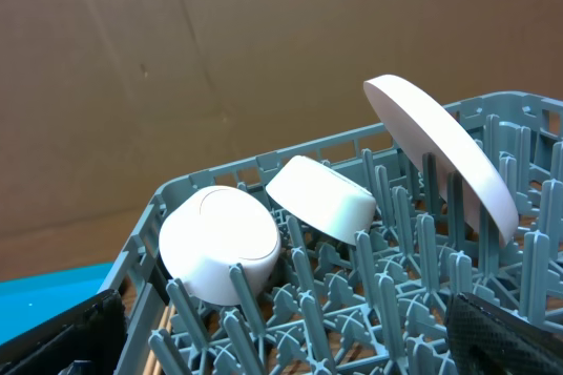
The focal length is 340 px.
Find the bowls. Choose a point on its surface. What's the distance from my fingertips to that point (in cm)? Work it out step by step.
Where the fingertips would meet: pixel (285, 309), depth: about 9.5 cm
Bowls: pixel (217, 246), depth: about 29.0 cm
Forward = object depth - fingertip depth = 29.0 - 9.5 = 19.5 cm
Right of the fingertips: about -5.7 cm
Down from the fingertips: about 1.8 cm
Straight-line distance = sqrt(forward^2 + right^2 + down^2) = sqrt(19.5^2 + (-5.7)^2 + 1.8^2) = 20.4 cm
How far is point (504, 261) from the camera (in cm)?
30.8
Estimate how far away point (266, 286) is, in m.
0.347
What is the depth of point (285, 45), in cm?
54.8
